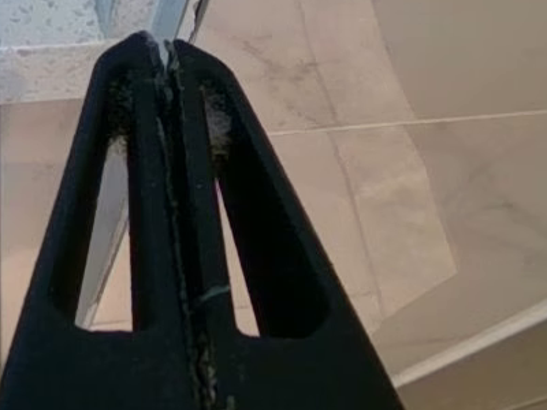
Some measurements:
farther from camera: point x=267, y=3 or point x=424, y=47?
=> Point x=424, y=47.
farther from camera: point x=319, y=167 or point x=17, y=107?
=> Point x=319, y=167.
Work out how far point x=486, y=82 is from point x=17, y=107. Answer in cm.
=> 17.1 centimeters.
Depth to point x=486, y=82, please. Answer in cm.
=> 34.1 centimeters.
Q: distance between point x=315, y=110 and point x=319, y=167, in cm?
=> 5.5 centimeters.
